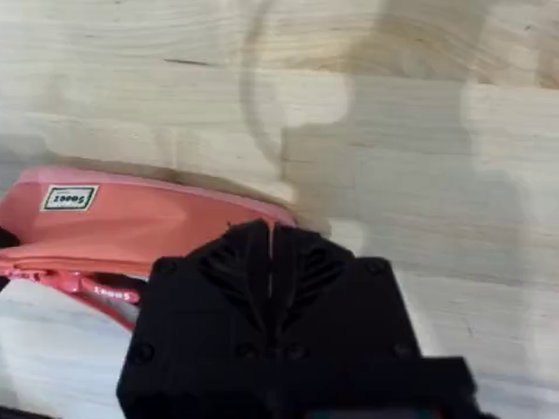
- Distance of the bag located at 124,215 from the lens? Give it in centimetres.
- Around 26.9 cm
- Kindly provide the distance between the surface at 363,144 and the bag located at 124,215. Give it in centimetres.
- Around 16.4 cm
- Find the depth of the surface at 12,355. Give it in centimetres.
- Around 42.7 cm
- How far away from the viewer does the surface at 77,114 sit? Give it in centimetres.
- Around 31.0 cm
